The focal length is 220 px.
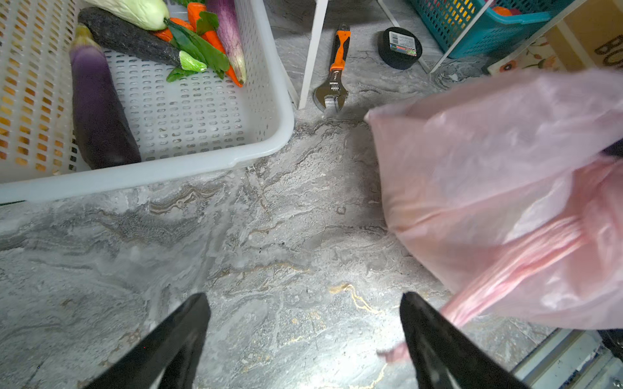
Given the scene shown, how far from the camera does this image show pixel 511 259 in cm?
15.4

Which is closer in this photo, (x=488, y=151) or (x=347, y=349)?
(x=488, y=151)

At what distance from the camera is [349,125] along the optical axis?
35.2 centimetres

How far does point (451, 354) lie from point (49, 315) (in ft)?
1.085

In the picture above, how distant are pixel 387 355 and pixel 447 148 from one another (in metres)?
0.224

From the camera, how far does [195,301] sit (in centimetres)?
8.7

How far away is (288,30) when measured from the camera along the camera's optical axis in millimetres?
401

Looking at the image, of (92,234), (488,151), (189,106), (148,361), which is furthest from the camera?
(189,106)

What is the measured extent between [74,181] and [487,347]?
0.459m

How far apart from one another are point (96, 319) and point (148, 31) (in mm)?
324

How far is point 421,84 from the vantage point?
41.7 centimetres

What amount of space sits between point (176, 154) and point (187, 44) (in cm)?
14.6

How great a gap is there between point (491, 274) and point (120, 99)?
17.09 inches

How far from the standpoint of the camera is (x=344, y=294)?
0.264 m

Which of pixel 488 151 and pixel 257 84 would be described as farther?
pixel 257 84

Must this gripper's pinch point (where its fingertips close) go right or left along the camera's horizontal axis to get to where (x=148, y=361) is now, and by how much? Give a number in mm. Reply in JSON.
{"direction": "left", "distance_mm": 44}

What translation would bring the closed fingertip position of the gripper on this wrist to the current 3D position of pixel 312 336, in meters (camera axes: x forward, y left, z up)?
(0.149, -0.008, -0.111)

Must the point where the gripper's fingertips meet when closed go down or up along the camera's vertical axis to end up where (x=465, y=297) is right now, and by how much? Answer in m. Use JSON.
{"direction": "down", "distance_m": 0.025}

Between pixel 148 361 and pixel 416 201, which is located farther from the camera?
pixel 416 201

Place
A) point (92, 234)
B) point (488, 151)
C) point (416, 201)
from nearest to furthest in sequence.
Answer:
point (488, 151) < point (416, 201) < point (92, 234)

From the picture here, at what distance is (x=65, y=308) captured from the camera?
0.697 feet

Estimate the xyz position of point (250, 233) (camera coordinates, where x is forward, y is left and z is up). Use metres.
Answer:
(0.268, 0.069, -0.059)

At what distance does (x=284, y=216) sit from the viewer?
0.283 m

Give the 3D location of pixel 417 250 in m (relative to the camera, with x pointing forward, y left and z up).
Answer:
(0.220, -0.113, -0.064)

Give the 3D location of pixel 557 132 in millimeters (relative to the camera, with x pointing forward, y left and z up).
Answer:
(158, -183, 34)

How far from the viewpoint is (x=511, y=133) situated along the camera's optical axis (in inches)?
6.68

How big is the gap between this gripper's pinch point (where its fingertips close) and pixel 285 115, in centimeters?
16.1
